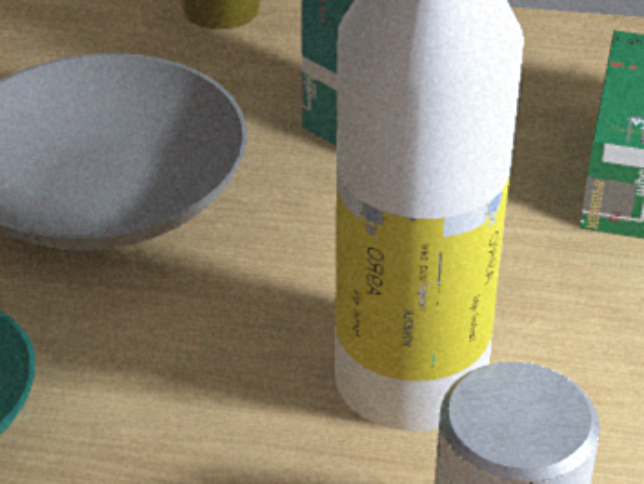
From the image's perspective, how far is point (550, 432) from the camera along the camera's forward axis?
680mm

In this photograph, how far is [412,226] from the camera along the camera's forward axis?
2.387 feet

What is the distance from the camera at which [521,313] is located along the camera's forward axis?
2.940 ft

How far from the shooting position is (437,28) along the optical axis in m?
0.666

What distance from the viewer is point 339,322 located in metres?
0.814

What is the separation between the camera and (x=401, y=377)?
0.799 meters

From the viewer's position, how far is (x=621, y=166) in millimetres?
914
